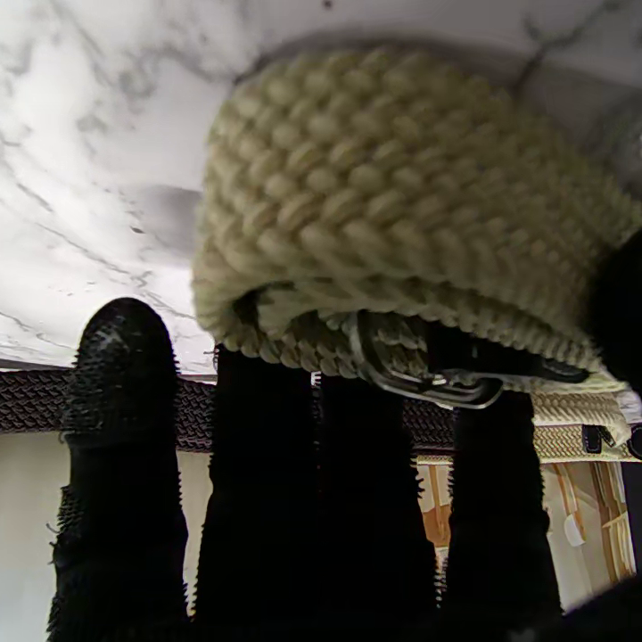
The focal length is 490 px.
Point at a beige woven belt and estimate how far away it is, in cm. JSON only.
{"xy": [412, 215], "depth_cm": 6.0}
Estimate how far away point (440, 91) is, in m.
0.062
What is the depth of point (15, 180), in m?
0.094
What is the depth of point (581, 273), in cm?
7.4
